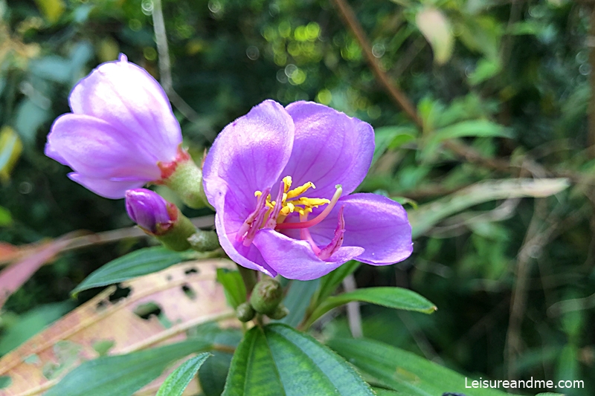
- Camera distance of the purple flower located at column 300, row 192?
Options: 9.3 cm | 5.8 cm | 3.6 cm | 14.9 cm
- 14.9 cm
- Estimate the distance from the camera to the spot at pixel column 152, row 99.
Options: 45.7 cm | 25.5 cm | 81.9 cm | 14.3 cm
- 14.3 cm
- How far is the purple flower located at column 300, row 192 from the narrow pointed leaf located at column 290, row 366?
Options: 7.7 cm | 4.4 cm
- 4.4 cm
- how far is it the green leaf located at column 379, row 299 to the purple petal located at column 250, row 154
Options: 4.9 cm | 9.2 cm
- 4.9 cm
- What depth does the camera see the green seed pod located at column 266, row 296 at?
Options: 13.8 cm | 7.6 cm
- 13.8 cm
- How far back from the lens is the purple petal located at column 250, row 154?
Options: 27.4 cm | 13.8 cm
- 13.8 cm
